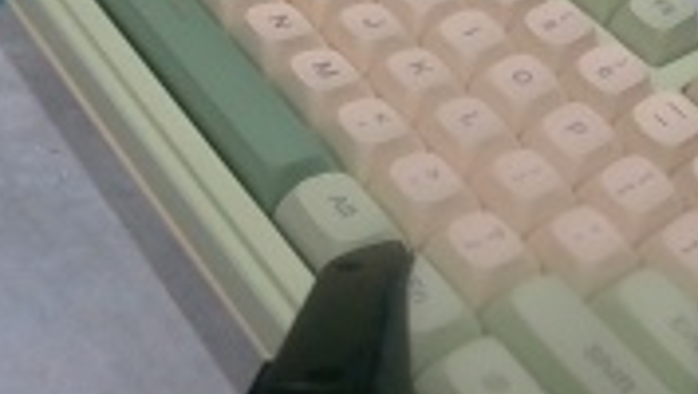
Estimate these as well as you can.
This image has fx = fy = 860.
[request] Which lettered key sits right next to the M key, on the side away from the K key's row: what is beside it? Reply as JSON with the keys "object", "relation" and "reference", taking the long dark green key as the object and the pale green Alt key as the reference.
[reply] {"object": "long dark green key", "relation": "next to", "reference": "pale green Alt key"}
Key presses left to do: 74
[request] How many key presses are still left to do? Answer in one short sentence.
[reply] There are 74 key presses left to do.
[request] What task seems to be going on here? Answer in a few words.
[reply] Pressing a key on a keyboard
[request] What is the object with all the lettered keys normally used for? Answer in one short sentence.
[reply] It is normally used for typing text and commands into a computer.
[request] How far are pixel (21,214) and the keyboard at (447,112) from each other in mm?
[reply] 95 mm.
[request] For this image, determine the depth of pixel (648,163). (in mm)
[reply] 179 mm.
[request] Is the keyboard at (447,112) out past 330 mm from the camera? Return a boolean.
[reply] False
